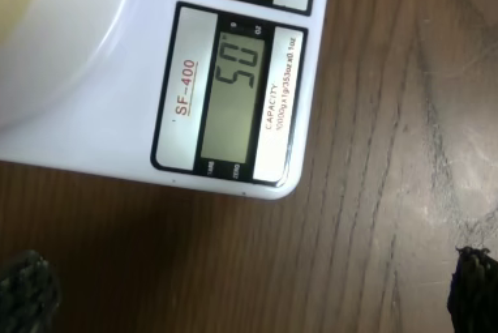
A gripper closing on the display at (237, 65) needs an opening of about 1.9 centimetres.
